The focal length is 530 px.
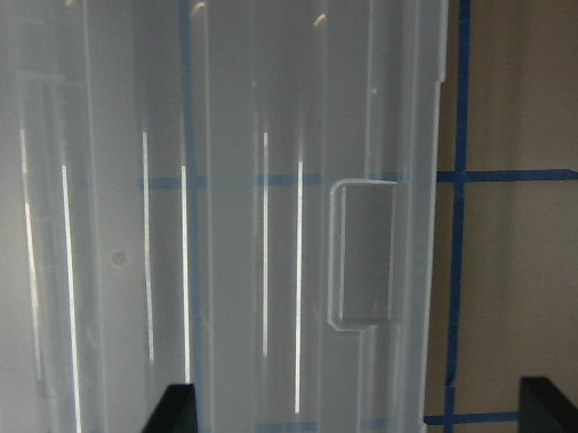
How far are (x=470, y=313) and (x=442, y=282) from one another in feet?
0.135

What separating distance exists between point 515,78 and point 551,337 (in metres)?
0.248

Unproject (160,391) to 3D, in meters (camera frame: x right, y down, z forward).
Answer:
(-0.108, 0.147, 0.457)

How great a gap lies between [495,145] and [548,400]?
0.374 m

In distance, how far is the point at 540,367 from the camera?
19.95 inches

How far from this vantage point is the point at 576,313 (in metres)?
0.497

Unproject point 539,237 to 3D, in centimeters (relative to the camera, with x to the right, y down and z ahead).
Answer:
(23.3, 1.9, 48.2)

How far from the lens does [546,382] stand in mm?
138

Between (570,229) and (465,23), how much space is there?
0.696 feet

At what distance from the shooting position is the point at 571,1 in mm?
443

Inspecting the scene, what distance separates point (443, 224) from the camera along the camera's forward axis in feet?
1.574

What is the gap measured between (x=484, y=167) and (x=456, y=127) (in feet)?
0.149

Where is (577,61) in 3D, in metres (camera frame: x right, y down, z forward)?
(0.254, -0.137, 0.452)

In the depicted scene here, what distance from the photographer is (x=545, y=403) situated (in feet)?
0.417

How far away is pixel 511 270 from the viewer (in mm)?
488

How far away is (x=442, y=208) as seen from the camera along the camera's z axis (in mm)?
477

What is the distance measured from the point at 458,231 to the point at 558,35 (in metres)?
0.191

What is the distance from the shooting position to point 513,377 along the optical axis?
508 millimetres
